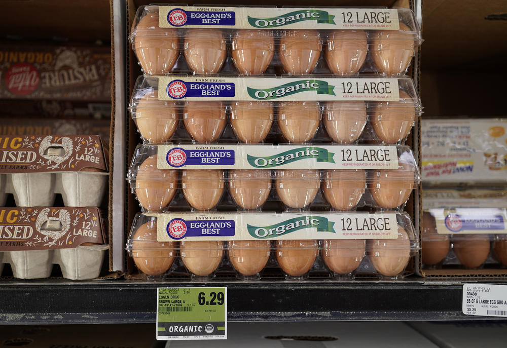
will need to grip the shelf price tag holder near [191, 313], how wide is it
No need to be exact.
0.07 m
To grasp the brown egg near [155, 45], what opening width is needed? No need to be exact.
0.05 m
distance camera the clear plastic egg carton near [268, 249]
No need to be exact.
0.55 m
how long is the egg carton lid near [279, 159]
No need to be exact.
0.29 m
Could you estimate how far the brown egg near [155, 45] is from the camera? No need to be exact.
0.56 m
what length is the clear plastic egg carton near [268, 249]
No need to be exact.
0.29 m
